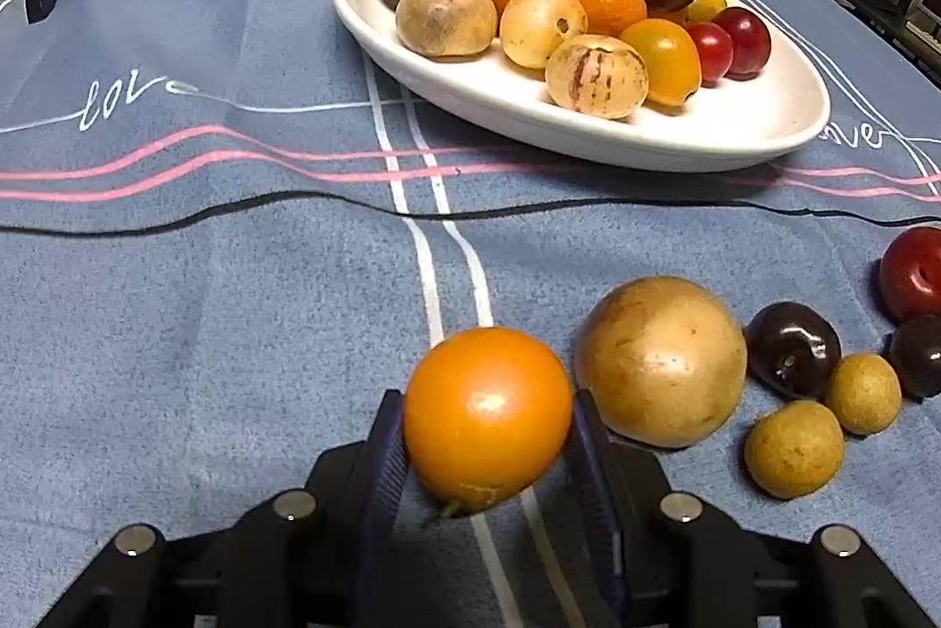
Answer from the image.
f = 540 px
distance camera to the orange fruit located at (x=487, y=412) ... 0.099 m
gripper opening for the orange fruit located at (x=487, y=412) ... 0.036 m
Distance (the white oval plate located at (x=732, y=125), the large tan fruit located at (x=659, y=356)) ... 0.165 m
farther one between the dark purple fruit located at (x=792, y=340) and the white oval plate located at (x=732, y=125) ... the white oval plate
